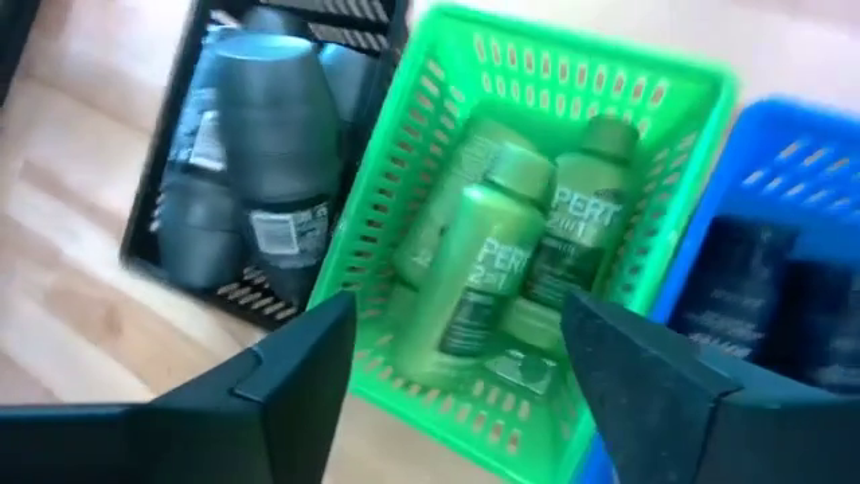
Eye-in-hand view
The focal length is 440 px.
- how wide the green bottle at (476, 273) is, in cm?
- 3.5 centimeters
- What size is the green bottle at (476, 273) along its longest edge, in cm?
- 9.9 centimeters
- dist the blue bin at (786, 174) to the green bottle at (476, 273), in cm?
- 11.7 centimeters
